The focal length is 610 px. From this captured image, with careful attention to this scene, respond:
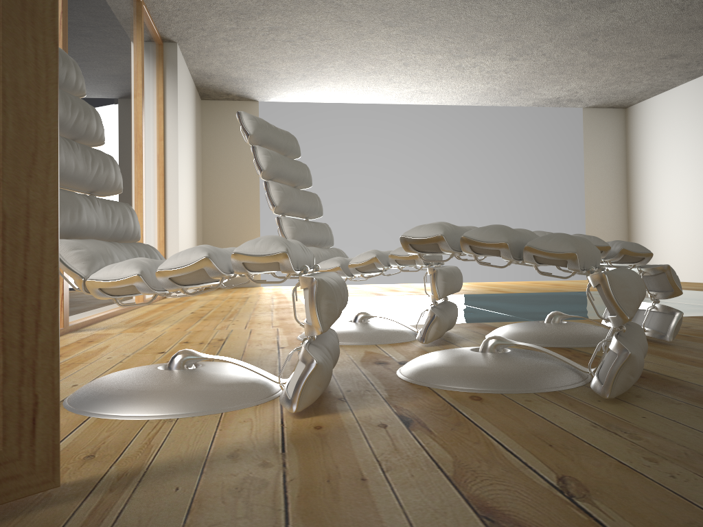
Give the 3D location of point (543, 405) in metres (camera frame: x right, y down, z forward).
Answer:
(0.43, 0.36, 1.37)

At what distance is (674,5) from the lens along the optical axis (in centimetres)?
516

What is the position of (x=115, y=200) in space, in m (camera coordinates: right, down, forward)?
(-1.56, -0.30, 4.01)

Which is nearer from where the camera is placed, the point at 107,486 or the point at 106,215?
the point at 107,486

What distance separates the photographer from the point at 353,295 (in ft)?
18.8

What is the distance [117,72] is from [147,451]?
3.59 meters

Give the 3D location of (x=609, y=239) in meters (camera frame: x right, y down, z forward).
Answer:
(3.67, -0.09, 8.65)

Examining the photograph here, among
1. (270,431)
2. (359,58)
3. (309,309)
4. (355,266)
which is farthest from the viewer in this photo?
(359,58)

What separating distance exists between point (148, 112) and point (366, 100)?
11.7 feet

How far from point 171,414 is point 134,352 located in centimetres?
106

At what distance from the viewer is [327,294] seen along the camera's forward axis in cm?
130

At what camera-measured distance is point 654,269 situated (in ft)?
7.52

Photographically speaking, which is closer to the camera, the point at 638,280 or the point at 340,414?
the point at 340,414

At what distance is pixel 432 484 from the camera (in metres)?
0.91

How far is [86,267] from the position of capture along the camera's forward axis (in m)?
1.33

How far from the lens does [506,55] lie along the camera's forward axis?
6377mm

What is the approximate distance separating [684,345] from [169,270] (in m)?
1.91

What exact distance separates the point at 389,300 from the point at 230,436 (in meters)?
3.86

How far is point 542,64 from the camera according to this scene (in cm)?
667

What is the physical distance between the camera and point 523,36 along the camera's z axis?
581cm

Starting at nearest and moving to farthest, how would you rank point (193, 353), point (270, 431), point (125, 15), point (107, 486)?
point (107, 486), point (270, 431), point (193, 353), point (125, 15)

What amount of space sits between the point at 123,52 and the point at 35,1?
376cm

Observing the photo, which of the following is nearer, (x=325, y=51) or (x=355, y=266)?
(x=355, y=266)
